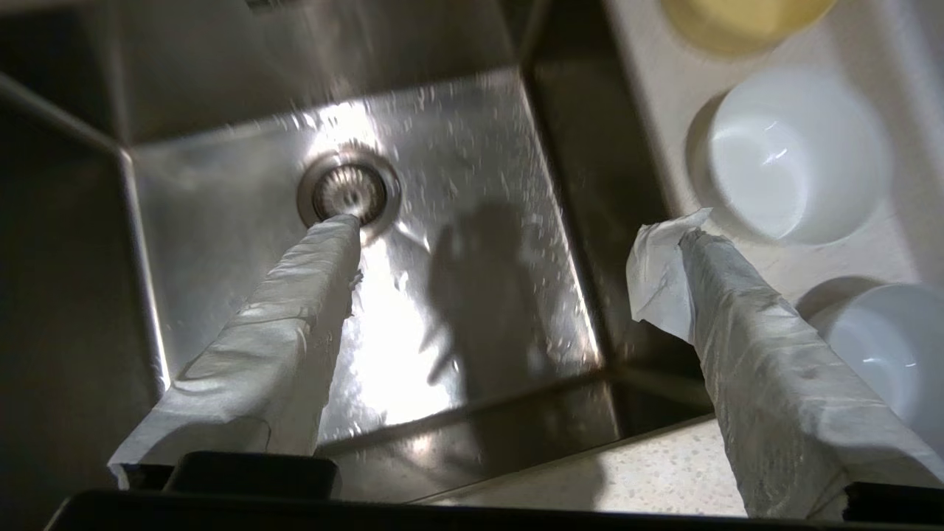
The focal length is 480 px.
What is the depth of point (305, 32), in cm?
44.3
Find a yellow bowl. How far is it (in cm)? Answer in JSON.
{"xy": [732, 26], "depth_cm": 33.3}
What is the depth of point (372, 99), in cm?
57.2
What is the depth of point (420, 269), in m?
0.543
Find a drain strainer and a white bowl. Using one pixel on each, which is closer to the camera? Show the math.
Drain strainer: pixel (349, 185), depth ≈ 55.8 cm
White bowl: pixel (771, 157), depth ≈ 35.3 cm
Compare the depths: 35.3 < 55.8
Answer: white bowl
